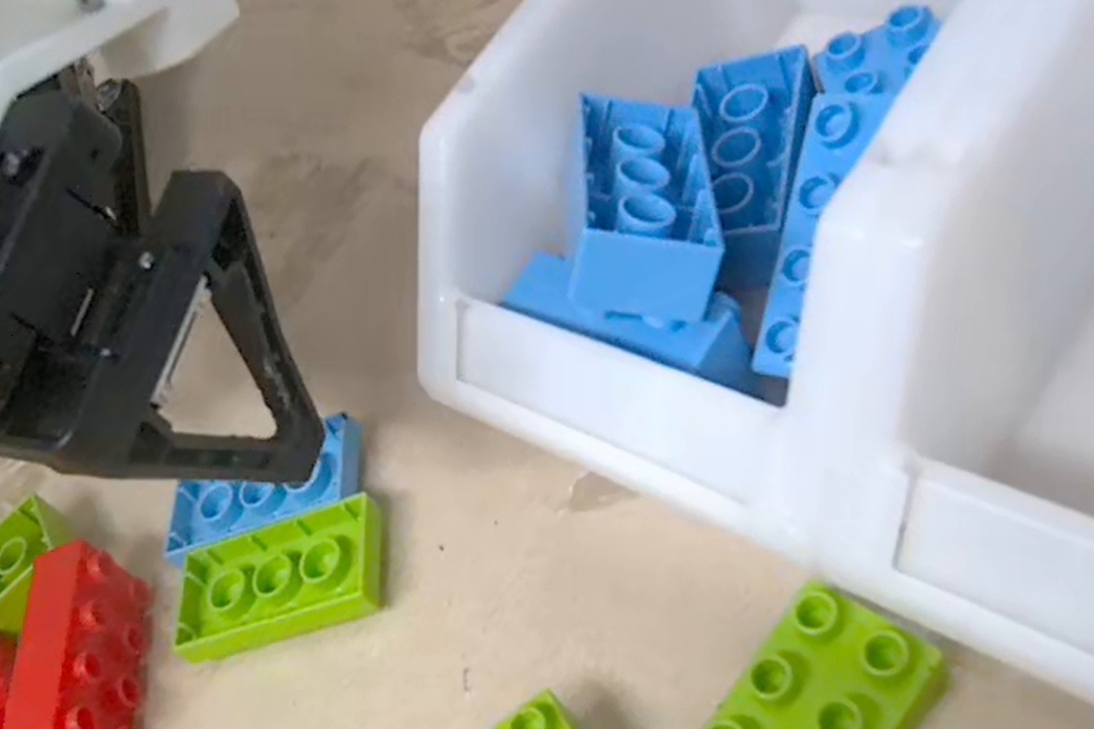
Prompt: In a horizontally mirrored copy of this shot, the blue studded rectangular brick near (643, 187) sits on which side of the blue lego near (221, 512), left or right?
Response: left

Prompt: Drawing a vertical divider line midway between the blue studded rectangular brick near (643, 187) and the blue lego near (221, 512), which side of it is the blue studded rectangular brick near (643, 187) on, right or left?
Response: right

